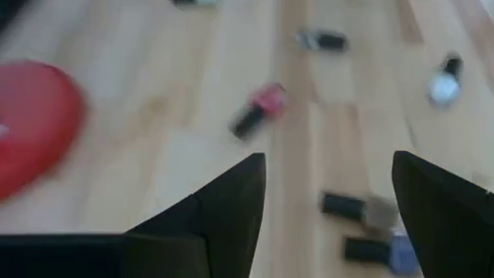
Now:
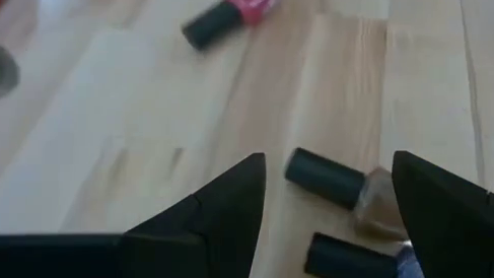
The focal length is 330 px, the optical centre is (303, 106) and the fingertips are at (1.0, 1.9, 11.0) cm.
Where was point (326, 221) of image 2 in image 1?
[348, 229]
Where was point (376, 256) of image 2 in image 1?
[380, 241]
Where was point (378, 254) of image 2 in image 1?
[380, 241]
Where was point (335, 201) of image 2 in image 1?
[351, 216]
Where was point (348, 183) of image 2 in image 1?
[357, 205]
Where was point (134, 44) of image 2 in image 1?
[194, 139]
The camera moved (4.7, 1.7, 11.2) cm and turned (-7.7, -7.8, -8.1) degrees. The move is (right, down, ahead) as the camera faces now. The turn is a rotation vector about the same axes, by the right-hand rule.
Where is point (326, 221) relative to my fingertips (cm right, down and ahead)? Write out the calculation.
Same point in image 1: (348, 229)
Lens distortion: small
Without the rotation = (348, 229) rotated by (7.7, 7.8, 8.1) degrees = (377, 191)
Parallax in x = 377 - 326 = 51 px
Pixels from centre = 377 - 303 = 74 px
Depth = (focal length * move right - pixels from centre * move ahead) / parallax = (330 * 4.7 - 74 * 11.2) / 51 = (1551 - 828.8) / 51 = 722.2 / 51 = 14.2 cm
Right of the camera = (x - centre x) * depth / focal length = (326 - 303) * 14.2 / 330 = 1.0 cm
Down from the camera = (y - centre y) * depth / focal length = (221 - 106) * 14.2 / 330 = 4.9 cm
Offset = (right, down, depth) - fingertips = (1.0, 4.9, 14.2) - (1.0, 1.9, 11.0) = (0.0, 3.0, 3.2) cm
Would the fingertips close on that exact spot? no
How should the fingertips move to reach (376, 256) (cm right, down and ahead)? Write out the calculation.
Same point in image 1: (380, 241)
Lens distortion: small
Without the rotation = (380, 241) rotated by (7.7, 7.8, 8.1) degrees = (407, 208)
Parallax in y = 208 - 256 = -48 px
Pixels from centre = 208 - 106 = 102 px
Depth = (focal length * move down - pixels from centre * move ahead) / parallax = (330 * 1.7 - 102 * 11.2) / (-48) = (561 - 1142.4) / (-48) = -581.4 / (-48) = 12.1 cm
Right of the camera = (x - centre x) * depth / focal length = (376 - 303) * 12.1 / 330 = 2.7 cm
Down from the camera = (y - centre y) * depth / focal length = (256 - 106) * 12.1 / 330 = 5.5 cm
Offset = (right, down, depth) - fingertips = (2.7, 5.5, 12.1) - (1.0, 1.9, 11.0) = (1.7, 3.6, 1.1) cm
Would the fingertips close on that exact spot? no
